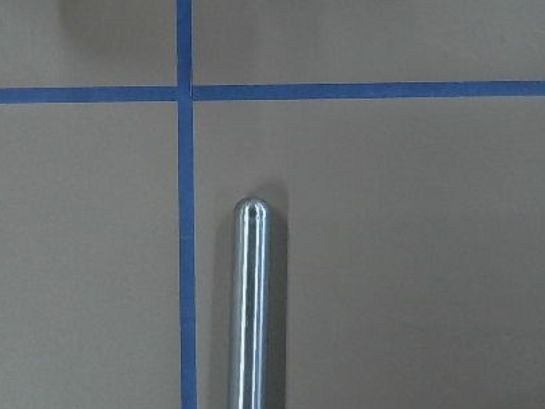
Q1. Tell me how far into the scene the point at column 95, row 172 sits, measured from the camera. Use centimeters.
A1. 40.2

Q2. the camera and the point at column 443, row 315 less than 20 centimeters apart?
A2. no

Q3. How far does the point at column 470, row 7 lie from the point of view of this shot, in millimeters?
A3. 399

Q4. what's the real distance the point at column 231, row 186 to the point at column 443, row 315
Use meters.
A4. 0.159

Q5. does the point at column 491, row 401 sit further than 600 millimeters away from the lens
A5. no

